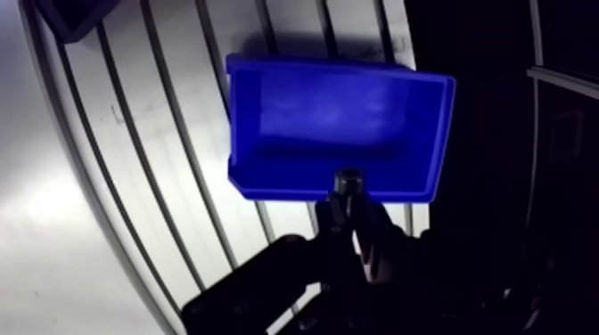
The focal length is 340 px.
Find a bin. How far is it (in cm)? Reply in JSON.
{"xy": [285, 174], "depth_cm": 28.0}
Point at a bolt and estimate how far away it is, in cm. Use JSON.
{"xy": [349, 181], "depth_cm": 16.8}
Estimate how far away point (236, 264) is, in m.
0.38
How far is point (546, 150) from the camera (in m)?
1.33
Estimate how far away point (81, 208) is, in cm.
32.8
